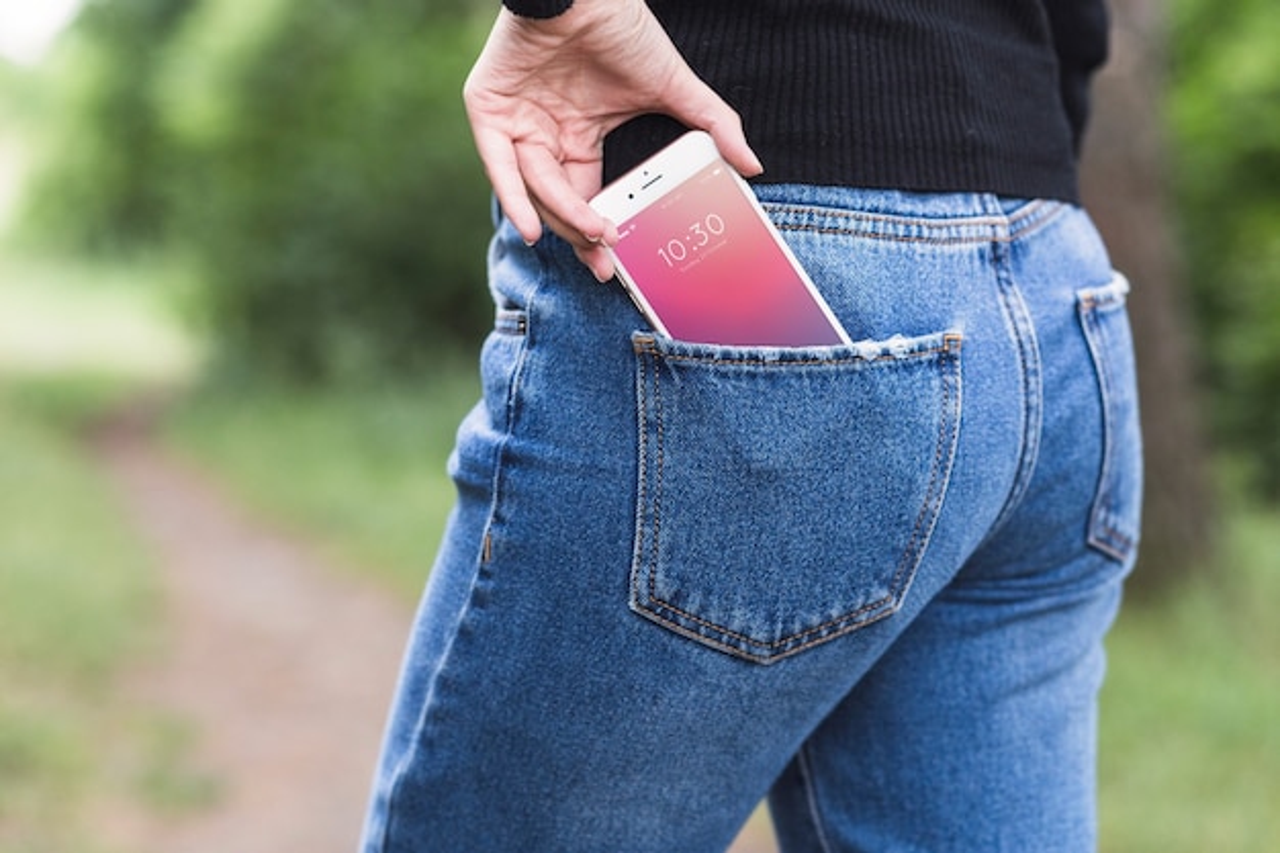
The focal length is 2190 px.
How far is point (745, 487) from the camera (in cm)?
96.5
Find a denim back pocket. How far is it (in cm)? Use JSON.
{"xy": [790, 485], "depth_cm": 96.7}
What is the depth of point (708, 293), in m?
1.002
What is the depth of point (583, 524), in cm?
96.9
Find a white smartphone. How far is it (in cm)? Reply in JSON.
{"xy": [710, 254], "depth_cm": 100.4}
